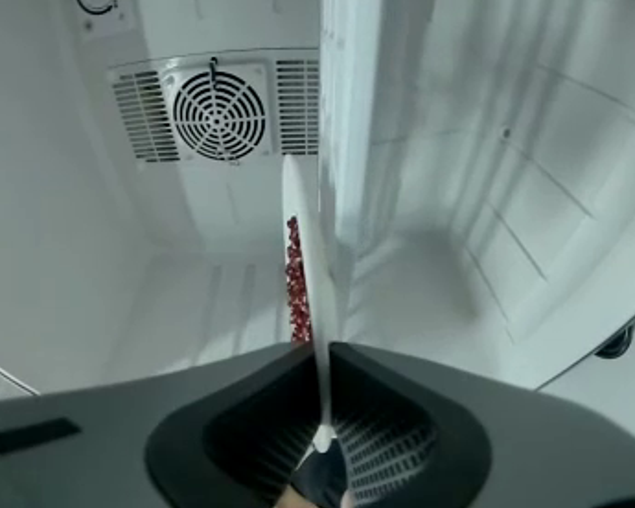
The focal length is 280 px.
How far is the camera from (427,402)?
69 mm

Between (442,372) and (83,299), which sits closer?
(442,372)

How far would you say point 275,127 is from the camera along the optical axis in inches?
8.99

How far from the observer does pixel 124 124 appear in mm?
215

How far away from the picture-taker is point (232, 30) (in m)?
0.166

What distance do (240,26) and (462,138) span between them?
9.01 inches

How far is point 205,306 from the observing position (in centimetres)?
29.5

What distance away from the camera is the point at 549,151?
15.6 centimetres

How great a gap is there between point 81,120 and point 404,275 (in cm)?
37.1

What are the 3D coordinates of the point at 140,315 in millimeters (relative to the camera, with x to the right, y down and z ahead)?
(-193, 72, 281)

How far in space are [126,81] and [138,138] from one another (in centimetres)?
5.6

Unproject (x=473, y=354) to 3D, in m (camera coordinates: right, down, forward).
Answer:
(0.154, 0.105, 0.252)

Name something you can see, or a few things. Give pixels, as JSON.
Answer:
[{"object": "plate", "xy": [302, 265]}]

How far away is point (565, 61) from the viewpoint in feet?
0.389

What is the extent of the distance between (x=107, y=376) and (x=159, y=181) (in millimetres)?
203

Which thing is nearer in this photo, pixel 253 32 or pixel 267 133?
pixel 253 32

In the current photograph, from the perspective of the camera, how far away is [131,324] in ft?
0.894

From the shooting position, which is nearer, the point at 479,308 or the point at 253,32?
the point at 253,32
